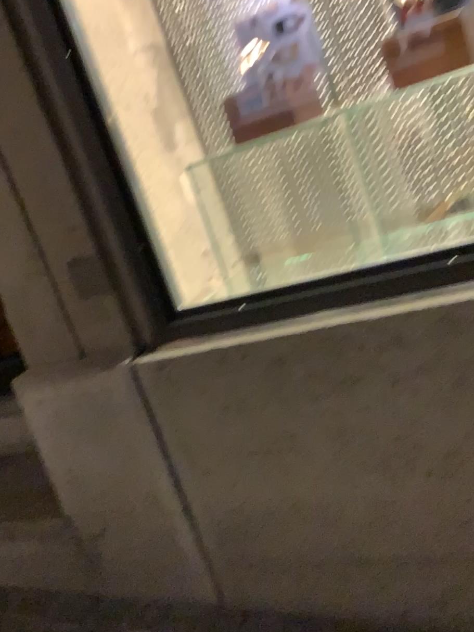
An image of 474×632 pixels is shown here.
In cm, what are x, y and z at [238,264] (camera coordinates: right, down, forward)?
(0, -13, 216)

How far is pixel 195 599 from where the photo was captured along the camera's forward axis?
180cm

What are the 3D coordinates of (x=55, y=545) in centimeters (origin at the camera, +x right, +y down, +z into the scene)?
(-43, 54, 196)

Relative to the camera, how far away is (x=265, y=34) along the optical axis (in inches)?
65.6

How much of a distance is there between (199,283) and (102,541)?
642 mm

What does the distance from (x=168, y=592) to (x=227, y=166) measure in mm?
1037

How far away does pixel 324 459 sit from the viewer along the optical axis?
158cm

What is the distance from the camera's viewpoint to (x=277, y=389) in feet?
5.13

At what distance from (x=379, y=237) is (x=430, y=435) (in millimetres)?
368

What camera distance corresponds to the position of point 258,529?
5.58 ft

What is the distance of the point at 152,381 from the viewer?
5.49 feet

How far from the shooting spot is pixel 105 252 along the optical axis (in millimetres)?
1651

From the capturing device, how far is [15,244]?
170cm

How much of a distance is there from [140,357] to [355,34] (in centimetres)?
87

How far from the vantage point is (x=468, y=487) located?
4.85 feet

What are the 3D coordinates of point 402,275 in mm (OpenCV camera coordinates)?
(278, -67, 1422)

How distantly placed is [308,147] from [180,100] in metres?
0.33
